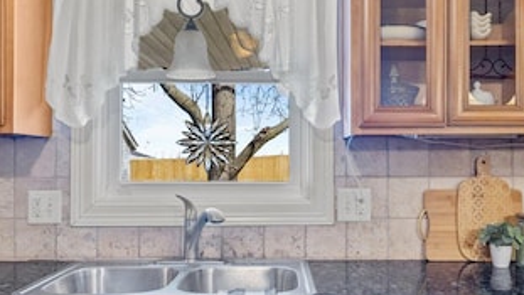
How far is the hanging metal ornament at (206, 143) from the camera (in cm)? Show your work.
Edges: (177, 143), (234, 143)
True size: about 21.2 cm
Size in pixels = 234 - 177 = 57 px
Focal length: about 640 px
Distance from the camera = focal length * true size / size in pixels = 640 * 21.2 / 57 = 238.0 cm
